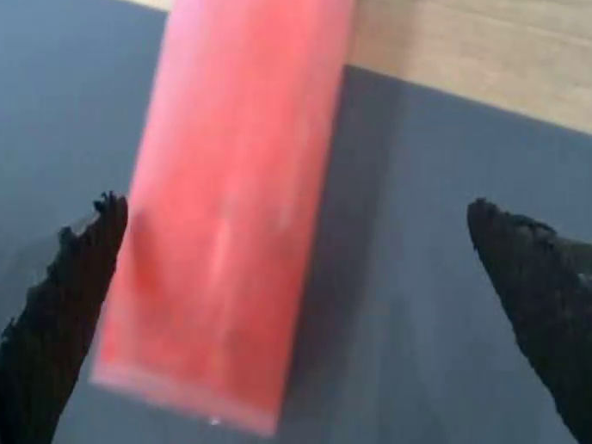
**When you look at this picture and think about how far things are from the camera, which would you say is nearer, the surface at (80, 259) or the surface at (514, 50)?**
The surface at (80, 259).

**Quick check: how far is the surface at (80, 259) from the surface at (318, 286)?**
~0.091 m.

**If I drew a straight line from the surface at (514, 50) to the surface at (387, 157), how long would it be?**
~0.071 m.

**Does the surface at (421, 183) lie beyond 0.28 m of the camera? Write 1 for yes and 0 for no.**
0

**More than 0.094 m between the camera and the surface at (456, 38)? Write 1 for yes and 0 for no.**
1

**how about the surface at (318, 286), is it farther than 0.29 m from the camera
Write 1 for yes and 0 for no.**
0

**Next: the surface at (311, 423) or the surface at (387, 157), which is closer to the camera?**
The surface at (311, 423).

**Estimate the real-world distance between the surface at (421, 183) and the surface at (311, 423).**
~0.084 m.

